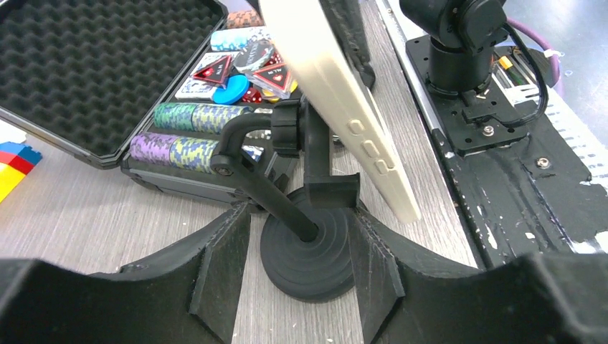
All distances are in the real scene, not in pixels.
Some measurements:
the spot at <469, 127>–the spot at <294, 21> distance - 12 inches.
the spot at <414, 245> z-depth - 4 inches.
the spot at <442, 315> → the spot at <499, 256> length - 10 inches.
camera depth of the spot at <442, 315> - 2 inches.
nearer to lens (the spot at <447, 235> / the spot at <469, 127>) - The spot at <447, 235>.
